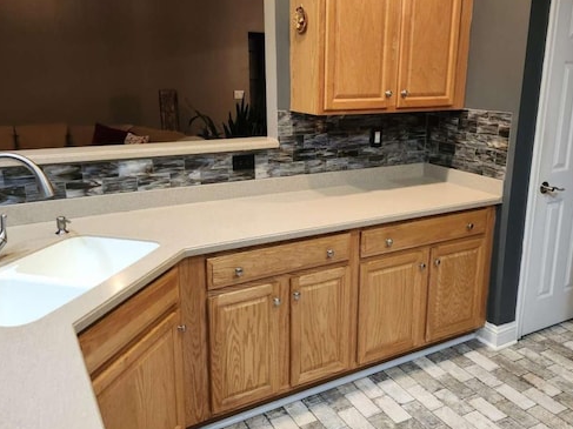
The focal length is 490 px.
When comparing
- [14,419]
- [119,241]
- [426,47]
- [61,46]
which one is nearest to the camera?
[14,419]

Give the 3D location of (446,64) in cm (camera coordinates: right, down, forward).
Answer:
(86, -81, 258)

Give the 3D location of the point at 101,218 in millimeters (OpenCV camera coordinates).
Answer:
(-827, 13, 2253)

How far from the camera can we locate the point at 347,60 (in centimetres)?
231

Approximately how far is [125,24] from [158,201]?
377cm

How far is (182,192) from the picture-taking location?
8.05ft

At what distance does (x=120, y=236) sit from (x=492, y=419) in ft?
6.01

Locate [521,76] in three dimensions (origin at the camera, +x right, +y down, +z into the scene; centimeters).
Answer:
(120, -70, 243)

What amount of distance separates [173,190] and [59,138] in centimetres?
334

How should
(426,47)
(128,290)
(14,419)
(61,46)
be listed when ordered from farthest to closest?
(61,46)
(426,47)
(128,290)
(14,419)

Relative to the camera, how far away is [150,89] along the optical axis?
5.61 metres

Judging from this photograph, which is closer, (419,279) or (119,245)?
(119,245)

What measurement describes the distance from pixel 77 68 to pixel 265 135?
3411mm

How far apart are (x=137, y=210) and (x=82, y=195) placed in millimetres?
245

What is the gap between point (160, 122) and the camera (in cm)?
575

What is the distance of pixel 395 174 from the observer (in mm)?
3032

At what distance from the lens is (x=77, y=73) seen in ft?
17.6

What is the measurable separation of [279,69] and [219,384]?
1529 mm

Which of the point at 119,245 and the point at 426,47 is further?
the point at 426,47

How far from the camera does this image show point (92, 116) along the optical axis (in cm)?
551

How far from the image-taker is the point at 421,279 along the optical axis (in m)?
2.54

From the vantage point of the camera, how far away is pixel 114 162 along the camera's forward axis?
228 cm

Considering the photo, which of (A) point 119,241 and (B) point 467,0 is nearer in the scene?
(A) point 119,241
